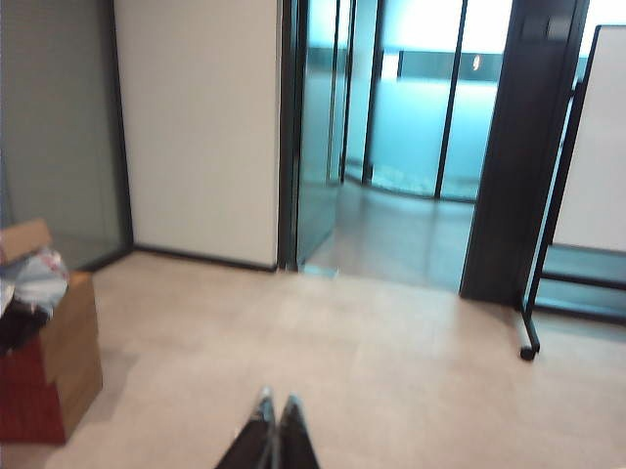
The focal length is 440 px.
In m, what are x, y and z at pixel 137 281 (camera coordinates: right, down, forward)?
(-0.994, 0.250, 2.409)

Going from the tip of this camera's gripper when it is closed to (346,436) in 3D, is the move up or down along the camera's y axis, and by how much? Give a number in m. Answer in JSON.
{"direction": "down", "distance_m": 0.605}

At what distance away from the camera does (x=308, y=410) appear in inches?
60.14

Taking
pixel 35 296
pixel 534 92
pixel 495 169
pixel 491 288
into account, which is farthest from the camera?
pixel 491 288

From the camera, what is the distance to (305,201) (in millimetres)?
2664

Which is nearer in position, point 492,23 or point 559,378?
point 559,378

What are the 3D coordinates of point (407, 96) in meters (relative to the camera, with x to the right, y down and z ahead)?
(0.694, -1.128, 3.589)

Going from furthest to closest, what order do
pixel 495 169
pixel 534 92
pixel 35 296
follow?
1. pixel 495 169
2. pixel 534 92
3. pixel 35 296

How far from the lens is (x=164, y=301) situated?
2.218 metres

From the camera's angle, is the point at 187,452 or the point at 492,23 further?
the point at 492,23

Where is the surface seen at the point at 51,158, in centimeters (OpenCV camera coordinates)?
(-128.4, -36.7, 212.3)

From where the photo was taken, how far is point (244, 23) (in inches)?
85.85

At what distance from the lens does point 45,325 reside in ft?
3.928

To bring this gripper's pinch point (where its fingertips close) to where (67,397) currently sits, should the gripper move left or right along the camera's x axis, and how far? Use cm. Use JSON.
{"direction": "left", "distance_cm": 75.8}

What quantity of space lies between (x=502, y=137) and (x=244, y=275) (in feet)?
5.049

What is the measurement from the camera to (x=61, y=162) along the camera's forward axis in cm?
218.6

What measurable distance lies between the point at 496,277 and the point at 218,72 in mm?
1787

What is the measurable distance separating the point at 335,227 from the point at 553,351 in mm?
1862

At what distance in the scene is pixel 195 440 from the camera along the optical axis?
4.538ft

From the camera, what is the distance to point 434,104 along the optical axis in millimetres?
3538

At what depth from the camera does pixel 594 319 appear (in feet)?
7.328

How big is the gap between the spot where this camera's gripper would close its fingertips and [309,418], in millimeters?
1516

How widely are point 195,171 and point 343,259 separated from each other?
106.1 cm

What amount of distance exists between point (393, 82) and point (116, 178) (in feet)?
7.403

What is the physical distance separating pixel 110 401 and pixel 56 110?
140.6 cm

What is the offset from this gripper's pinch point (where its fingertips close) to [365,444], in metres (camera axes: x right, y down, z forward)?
(0.148, 0.619, 1.309)

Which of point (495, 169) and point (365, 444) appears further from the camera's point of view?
point (495, 169)
